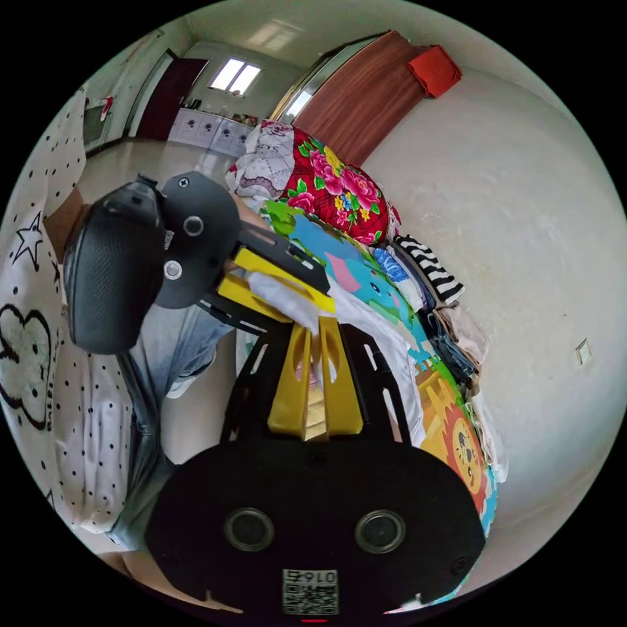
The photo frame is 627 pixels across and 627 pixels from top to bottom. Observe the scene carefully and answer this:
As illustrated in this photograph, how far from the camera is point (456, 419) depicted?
0.559m

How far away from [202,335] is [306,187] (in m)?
0.830

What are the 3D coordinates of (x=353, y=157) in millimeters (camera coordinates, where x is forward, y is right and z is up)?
(1489, 403, 1760)

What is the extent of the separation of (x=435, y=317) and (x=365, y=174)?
127.1 centimetres

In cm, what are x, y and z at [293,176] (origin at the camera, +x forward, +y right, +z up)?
(73.3, -10.8, 70.2)

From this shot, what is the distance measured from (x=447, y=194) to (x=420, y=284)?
970 millimetres

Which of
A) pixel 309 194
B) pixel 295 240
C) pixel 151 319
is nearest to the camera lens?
pixel 151 319

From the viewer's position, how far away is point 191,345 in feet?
1.520

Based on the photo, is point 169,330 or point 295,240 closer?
point 169,330

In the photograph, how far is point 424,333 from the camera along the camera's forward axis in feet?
3.027

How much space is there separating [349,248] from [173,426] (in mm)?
1343

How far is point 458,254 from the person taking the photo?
1.115 m

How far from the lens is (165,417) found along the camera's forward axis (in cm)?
66.0

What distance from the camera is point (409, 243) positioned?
3.344ft

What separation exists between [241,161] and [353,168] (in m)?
1.007

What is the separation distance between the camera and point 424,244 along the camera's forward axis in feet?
4.274

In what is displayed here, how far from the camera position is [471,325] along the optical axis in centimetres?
96.2

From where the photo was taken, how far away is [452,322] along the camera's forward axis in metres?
0.831

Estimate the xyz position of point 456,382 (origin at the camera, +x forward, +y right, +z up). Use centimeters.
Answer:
(81.2, 78.5, -34.5)

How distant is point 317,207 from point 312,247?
377 mm

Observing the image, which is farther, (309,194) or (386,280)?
(386,280)

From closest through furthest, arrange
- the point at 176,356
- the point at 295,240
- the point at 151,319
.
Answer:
the point at 151,319, the point at 176,356, the point at 295,240

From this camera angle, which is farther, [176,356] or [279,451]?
[176,356]
